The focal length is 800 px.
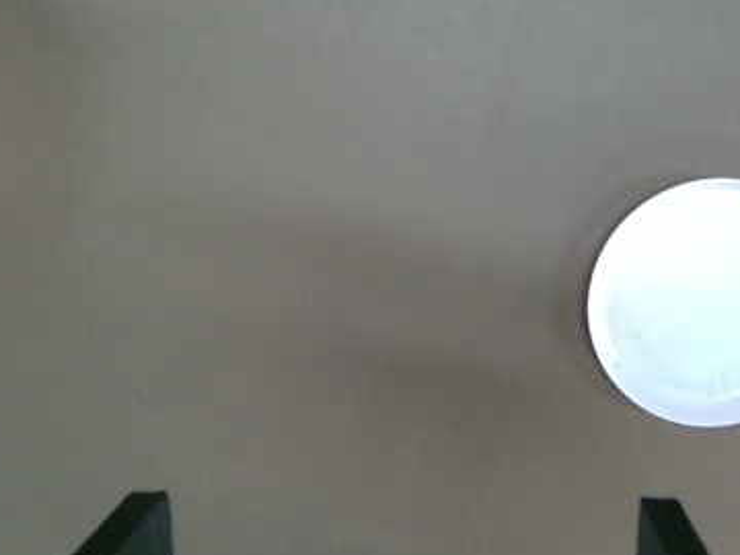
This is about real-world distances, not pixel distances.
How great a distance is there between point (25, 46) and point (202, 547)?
1.321ft

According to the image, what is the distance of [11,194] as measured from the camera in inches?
24.33

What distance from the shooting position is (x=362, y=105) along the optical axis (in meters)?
0.57

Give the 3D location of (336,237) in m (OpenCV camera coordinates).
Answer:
(-0.024, -0.030, 0.595)

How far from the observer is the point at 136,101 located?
0.59 m

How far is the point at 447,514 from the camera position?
0.63 meters

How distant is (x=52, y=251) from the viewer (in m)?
0.62

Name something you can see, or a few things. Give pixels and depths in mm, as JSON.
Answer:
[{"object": "white plate", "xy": [714, 301], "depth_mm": 567}]

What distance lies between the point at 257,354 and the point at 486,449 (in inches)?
7.42

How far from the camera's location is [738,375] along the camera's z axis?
0.58m

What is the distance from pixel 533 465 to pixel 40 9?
49.5cm

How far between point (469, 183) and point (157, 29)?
249 mm

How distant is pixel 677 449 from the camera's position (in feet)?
1.96

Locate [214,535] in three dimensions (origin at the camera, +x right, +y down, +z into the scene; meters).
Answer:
(-0.120, 0.202, 0.656)

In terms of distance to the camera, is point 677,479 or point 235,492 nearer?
point 677,479

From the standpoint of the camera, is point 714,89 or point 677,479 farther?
point 677,479

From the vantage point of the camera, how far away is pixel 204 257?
610 millimetres
